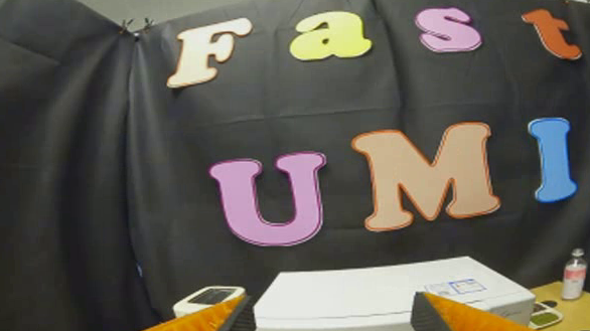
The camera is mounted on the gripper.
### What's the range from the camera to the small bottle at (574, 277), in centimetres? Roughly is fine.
About 47 centimetres

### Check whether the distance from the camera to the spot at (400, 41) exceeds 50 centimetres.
Yep

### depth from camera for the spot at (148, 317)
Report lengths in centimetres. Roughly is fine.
About 83 centimetres

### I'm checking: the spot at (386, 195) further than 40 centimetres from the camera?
Yep

